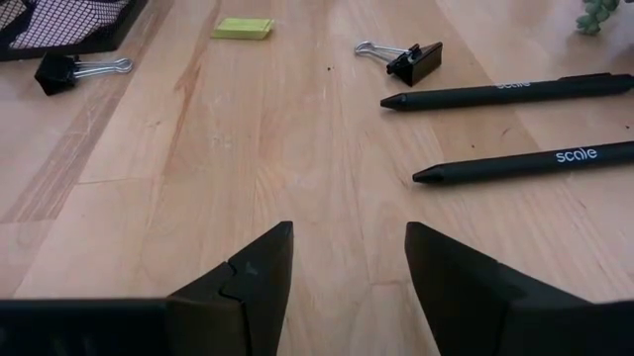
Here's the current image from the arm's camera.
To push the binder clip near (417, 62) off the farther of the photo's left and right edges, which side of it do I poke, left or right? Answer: right
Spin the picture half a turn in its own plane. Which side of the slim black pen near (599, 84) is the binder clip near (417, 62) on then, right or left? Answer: right
